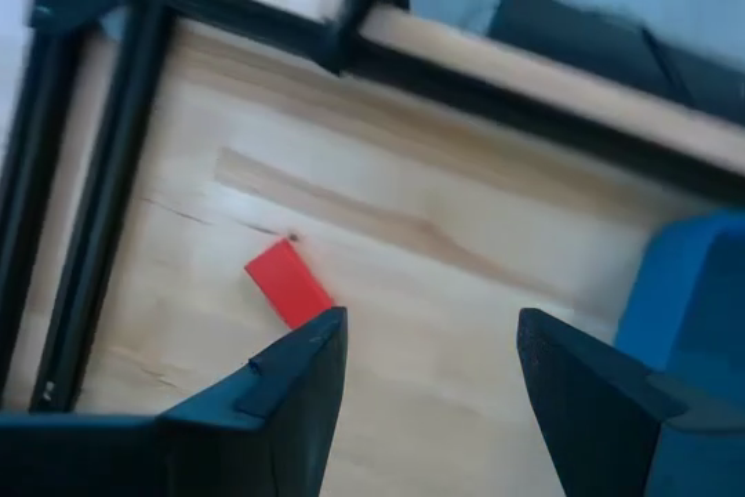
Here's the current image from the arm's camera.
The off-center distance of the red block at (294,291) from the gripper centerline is 7.9 centimetres left.
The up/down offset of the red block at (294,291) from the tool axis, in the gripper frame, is 6.7 centimetres down.
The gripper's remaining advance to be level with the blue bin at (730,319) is 16.1 centimetres.
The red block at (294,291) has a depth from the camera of 28.9 centimetres.
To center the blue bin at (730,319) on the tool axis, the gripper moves 20.5 centimetres right and 8.4 centimetres down.
